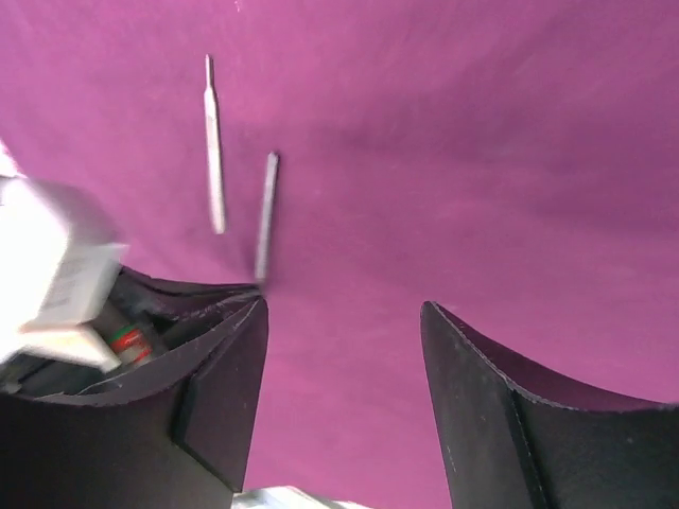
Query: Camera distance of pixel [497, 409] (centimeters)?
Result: Roughly 7.5 centimeters from the viewpoint.
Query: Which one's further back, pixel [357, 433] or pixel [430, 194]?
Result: Pixel [357, 433] is further away.
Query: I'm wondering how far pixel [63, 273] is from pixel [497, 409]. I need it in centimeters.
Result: My estimate is 14.2 centimeters.
